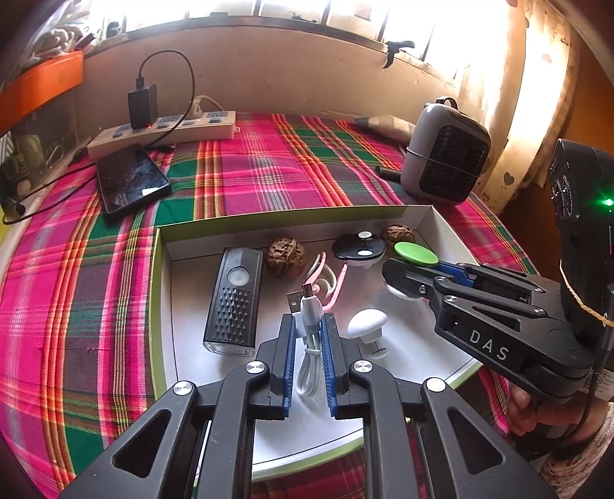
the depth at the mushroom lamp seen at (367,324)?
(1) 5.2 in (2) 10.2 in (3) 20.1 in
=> (1)
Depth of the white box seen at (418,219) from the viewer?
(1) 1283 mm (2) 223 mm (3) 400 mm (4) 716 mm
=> (2)
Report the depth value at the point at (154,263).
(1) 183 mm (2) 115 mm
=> (2)
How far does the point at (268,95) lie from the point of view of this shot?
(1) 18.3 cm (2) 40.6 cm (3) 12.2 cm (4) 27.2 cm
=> (2)
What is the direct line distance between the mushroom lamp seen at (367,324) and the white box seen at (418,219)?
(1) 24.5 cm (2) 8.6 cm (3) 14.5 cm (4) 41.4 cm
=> (3)
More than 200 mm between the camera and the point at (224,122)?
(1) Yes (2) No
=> (1)
